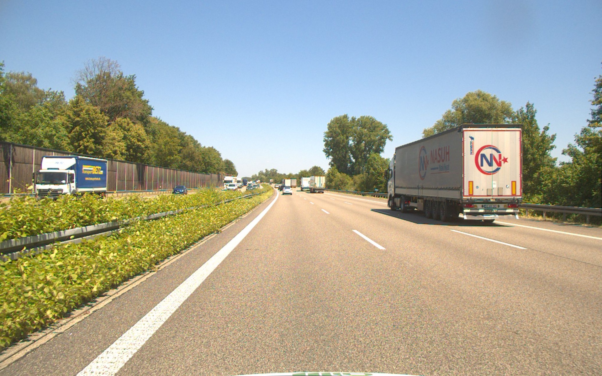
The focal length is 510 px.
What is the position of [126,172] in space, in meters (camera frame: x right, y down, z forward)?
(-27.10, -1.83, 76.54)

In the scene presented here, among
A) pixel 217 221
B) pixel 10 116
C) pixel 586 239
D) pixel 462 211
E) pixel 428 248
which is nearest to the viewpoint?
pixel 428 248

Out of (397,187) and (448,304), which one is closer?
(448,304)

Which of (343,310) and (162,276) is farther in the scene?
(162,276)

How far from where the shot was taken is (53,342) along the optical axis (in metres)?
4.94

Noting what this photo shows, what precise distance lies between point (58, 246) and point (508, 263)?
336 inches

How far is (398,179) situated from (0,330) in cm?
3070

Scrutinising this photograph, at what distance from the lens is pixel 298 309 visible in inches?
251

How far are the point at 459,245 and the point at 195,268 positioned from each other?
24.9 ft

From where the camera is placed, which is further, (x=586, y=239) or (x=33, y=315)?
(x=586, y=239)

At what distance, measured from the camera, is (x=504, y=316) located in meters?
6.08

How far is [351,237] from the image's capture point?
1595 cm

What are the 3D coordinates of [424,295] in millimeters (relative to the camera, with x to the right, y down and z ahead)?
(1704, 1519, 7284)

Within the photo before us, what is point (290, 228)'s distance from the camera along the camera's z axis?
1922 cm

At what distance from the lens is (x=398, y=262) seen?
10.6 m

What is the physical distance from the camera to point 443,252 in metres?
12.2

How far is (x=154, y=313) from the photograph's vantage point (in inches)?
242

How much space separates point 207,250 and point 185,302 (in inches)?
219

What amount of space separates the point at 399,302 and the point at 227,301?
2324mm

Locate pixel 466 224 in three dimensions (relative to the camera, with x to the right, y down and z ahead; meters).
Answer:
(6.95, 1.64, 21.94)

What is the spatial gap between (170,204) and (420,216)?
51.5 feet

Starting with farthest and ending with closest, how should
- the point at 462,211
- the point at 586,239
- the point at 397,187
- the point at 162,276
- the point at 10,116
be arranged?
the point at 10,116
the point at 397,187
the point at 462,211
the point at 586,239
the point at 162,276

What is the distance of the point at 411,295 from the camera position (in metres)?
7.33
